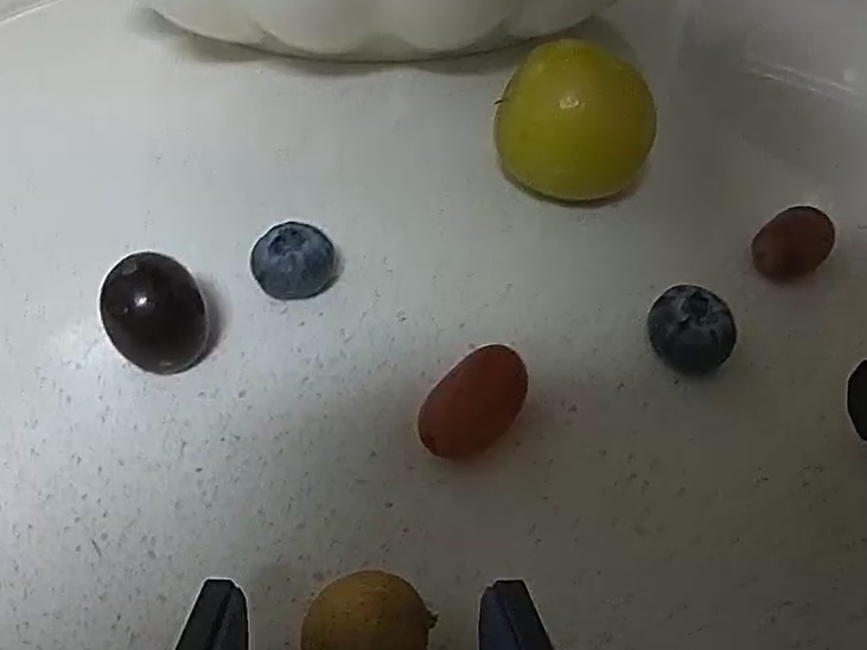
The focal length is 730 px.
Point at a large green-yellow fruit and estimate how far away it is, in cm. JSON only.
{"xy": [575, 119], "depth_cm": 17.9}
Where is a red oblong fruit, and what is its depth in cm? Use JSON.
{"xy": [472, 401], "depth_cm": 15.0}
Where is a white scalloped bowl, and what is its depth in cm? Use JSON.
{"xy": [371, 0], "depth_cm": 21.6}
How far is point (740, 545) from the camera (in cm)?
13.9
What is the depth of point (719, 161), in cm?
22.1
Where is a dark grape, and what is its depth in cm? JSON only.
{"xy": [154, 312], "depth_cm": 16.4}
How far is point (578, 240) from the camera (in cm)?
19.8
